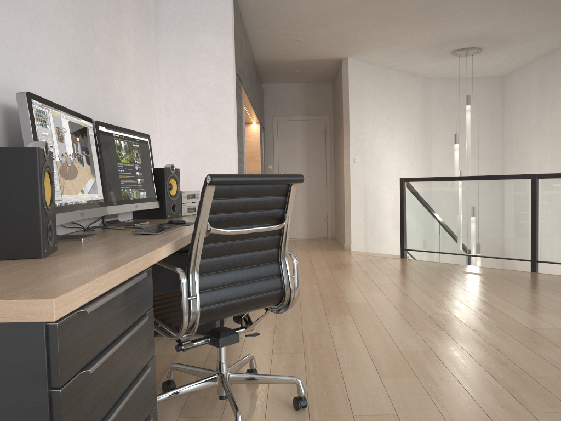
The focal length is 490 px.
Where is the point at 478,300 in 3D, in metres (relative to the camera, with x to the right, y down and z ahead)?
(1.57, 0.71, 3.86)

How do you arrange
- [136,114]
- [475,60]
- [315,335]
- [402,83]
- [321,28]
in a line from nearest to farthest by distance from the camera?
[315,335]
[136,114]
[321,28]
[475,60]
[402,83]

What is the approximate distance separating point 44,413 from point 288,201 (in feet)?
4.07

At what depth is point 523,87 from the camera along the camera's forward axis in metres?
7.57

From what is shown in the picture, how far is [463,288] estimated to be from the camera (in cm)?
428

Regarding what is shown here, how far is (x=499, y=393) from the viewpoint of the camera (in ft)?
7.08

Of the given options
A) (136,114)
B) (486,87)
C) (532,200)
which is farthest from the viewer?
(486,87)

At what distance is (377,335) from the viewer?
3.03 m

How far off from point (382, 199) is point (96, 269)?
21.3 ft

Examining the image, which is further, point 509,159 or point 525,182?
point 509,159

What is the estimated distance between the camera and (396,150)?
7.63 m

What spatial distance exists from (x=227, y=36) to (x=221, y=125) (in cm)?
70

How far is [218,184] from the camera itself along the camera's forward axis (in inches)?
65.7

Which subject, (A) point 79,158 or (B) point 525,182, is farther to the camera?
(B) point 525,182

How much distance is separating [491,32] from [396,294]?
361 cm

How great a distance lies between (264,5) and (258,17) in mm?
344

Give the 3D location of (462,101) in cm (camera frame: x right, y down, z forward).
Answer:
(311, -187, 831)

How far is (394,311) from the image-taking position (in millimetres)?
3575

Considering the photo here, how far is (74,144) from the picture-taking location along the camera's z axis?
2.01 meters

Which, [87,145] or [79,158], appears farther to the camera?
[87,145]

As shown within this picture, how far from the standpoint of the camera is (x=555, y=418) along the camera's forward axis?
75.8 inches

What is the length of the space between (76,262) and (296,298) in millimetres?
1013

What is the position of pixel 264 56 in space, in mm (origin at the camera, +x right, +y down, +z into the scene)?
(-219, -2090, 6583)
